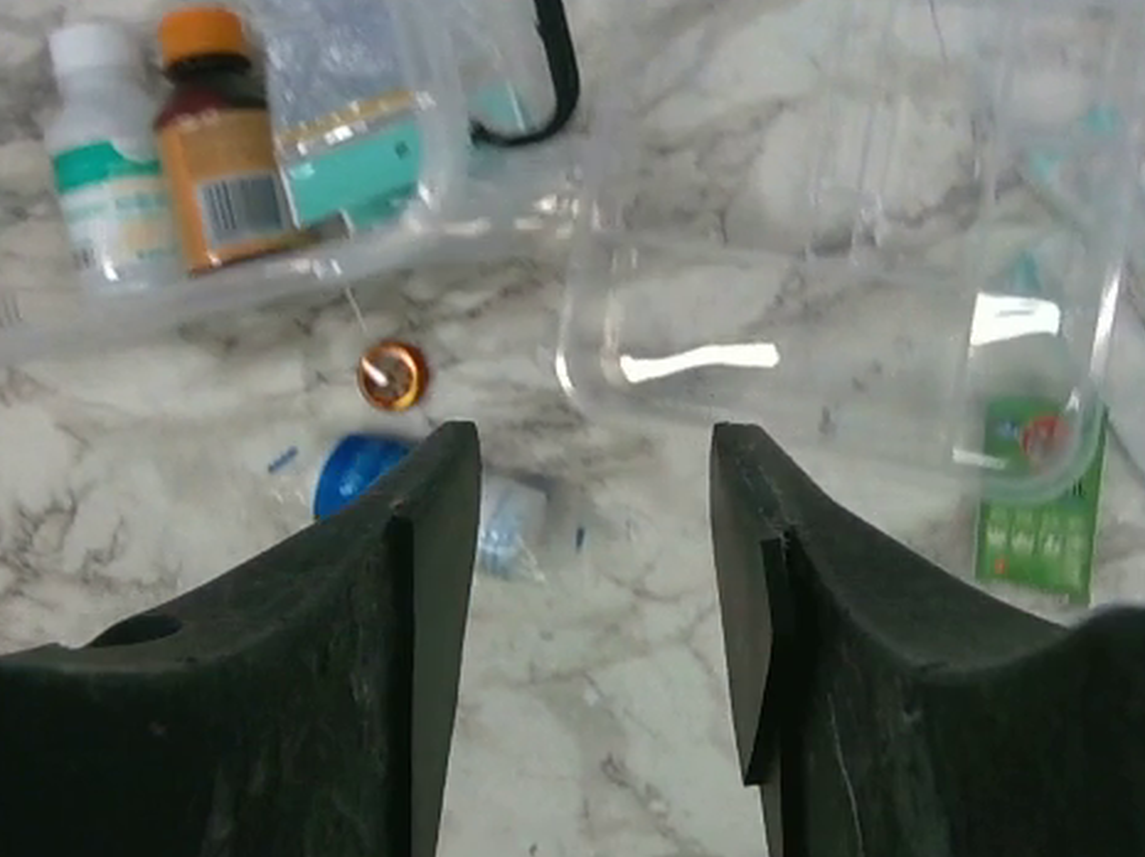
> Compared with the left side of the image, does the right side show more or less of the brown bottle at <210, 126>?
less
> Which half of the frame is the worse place to drop a tool that must not touch the white-capped bottle at <102, 146>, left or right?
left
> Were the photo reflected across its horizontal midline, where would the brown bottle at <210, 126> end up, left or right?
left
